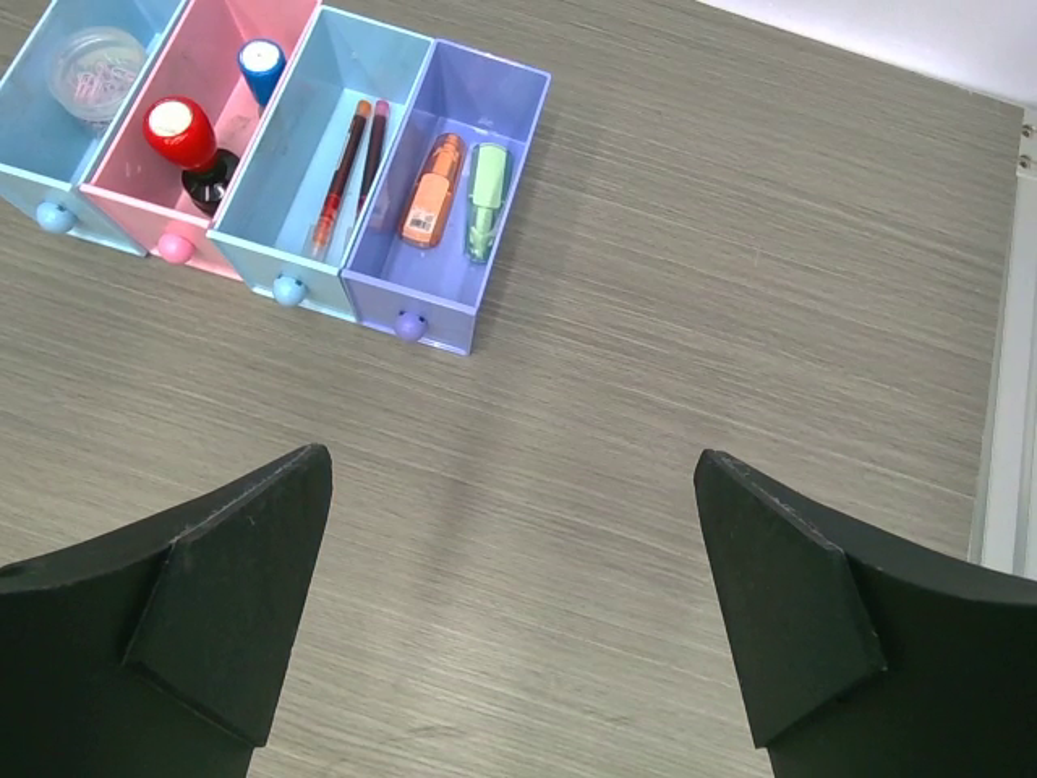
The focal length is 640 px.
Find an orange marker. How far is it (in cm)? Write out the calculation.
Position in the image: (426, 214)
Opposite edges: (416, 184), (453, 196)
Size in pixels = sqrt((453 - 416)**2 + (196 - 184)**2) = 39 px
True size ~ 2.5 cm
Depth = focal length * true size / size in pixels = 640 * 2.5 / 39 = 41.0 cm
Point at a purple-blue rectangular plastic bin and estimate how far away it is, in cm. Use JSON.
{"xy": [412, 292], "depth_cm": 33.5}
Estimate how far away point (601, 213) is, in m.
0.442
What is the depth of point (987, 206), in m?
0.468
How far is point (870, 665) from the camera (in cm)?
7.4
